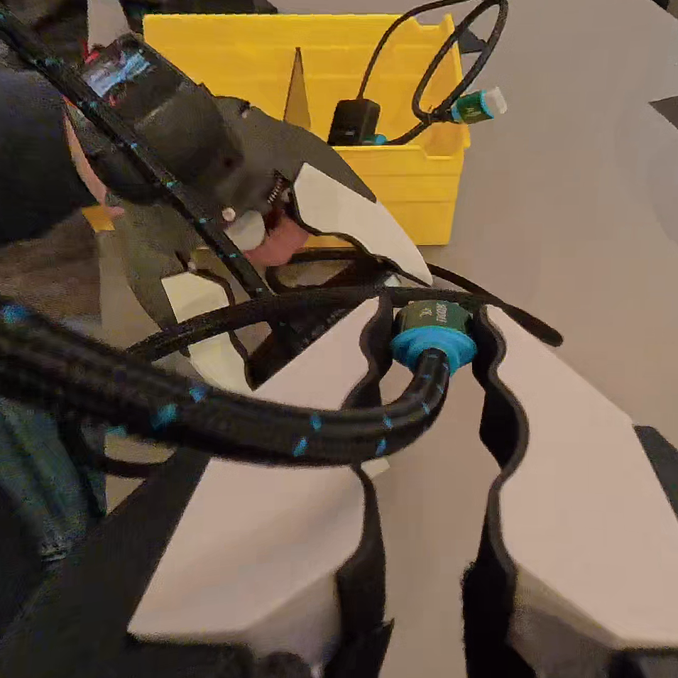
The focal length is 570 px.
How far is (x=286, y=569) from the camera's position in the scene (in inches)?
2.77

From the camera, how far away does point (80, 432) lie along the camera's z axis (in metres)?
0.444

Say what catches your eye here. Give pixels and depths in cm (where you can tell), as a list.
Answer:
- braided cable [116, 392]
- yellow bin [412, 185]: 43.1 cm

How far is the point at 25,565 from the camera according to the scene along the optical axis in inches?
14.45

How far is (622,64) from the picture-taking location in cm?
65.6

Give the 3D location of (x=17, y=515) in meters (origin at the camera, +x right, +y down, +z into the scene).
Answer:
(-0.193, 0.113, 0.390)

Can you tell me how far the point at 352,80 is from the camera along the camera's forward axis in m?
0.574

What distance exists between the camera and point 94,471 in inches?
17.10

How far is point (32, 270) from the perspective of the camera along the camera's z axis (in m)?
1.599

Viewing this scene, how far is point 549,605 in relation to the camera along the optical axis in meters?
0.062

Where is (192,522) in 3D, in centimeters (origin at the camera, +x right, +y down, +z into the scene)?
(-1.8, 2.5, 7.9)
